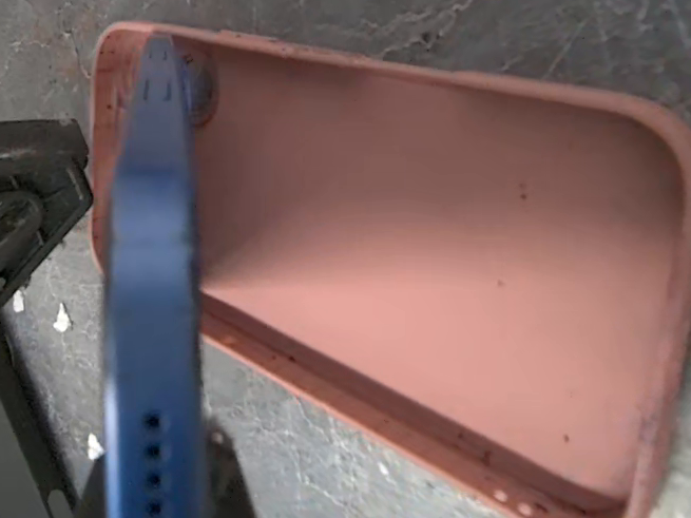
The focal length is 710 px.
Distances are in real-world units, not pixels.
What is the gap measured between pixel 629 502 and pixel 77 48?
17.7 cm

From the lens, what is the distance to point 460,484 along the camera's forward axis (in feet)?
0.52

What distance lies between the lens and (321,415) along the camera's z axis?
7.37 inches

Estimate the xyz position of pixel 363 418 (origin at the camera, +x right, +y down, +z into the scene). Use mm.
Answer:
(2, 30, 169)

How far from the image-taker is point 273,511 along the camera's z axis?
7.97 inches

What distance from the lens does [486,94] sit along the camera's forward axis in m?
0.14

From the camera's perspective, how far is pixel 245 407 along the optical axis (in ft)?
0.66

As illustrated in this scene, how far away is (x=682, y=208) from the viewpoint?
0.13 meters

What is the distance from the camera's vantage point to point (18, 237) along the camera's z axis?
0.17m

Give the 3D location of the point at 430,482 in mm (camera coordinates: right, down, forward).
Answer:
(15, 42, 174)

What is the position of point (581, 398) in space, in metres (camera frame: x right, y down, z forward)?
(0.039, 0.021, 0.148)

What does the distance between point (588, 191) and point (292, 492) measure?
103 mm

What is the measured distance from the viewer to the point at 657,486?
5.79 inches

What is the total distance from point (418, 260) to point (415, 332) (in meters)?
0.01

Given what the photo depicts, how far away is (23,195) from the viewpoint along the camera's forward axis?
169 millimetres

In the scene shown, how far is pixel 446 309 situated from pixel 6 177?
0.346 ft
